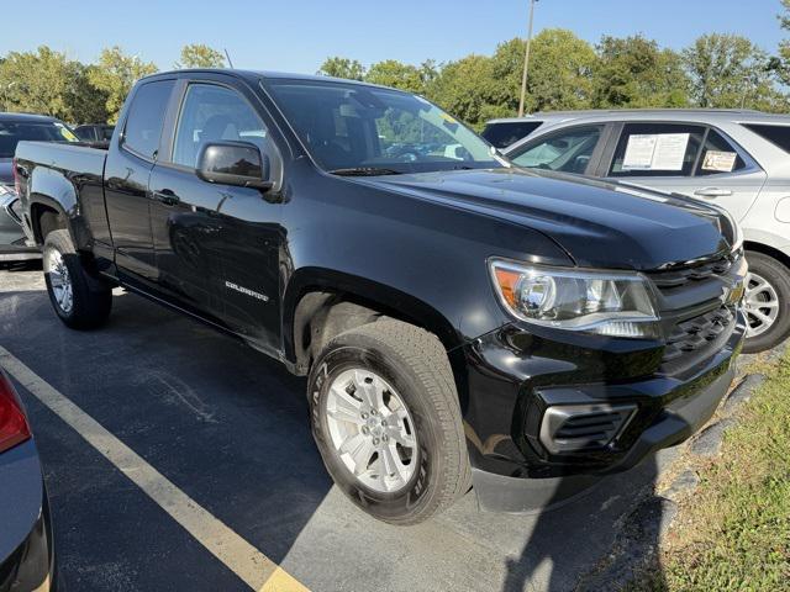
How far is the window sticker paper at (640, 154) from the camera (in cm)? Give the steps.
Opposite edges: (639, 134), (639, 170)
Actual size ≈ 29.7 cm
Size in the image = 170 - 134 = 36 px
Focal length ≈ 610 px
Distance from the camera = focal length × actual size / size in the image = 610 × 29.7 / 36 = 503.2 cm
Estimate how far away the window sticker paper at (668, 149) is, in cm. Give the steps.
Opposite edges: (652, 168), (689, 133)
Actual size ≈ 40.7 cm
Size in the image = √((689 - 652)² + (168 - 133)²) = 51 px
Distance from the camera = focal length × actual size / size in the image = 610 × 40.7 / 51 = 486.8 cm
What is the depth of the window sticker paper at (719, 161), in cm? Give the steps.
Opposite edges: (702, 160), (735, 162)
Actual size ≈ 25.0 cm
Size in the image = √((735 - 702)² + (162 - 160)²) = 33 px
Distance from the camera = focal length × actual size / size in the image = 610 × 25.0 / 33 = 462.1 cm
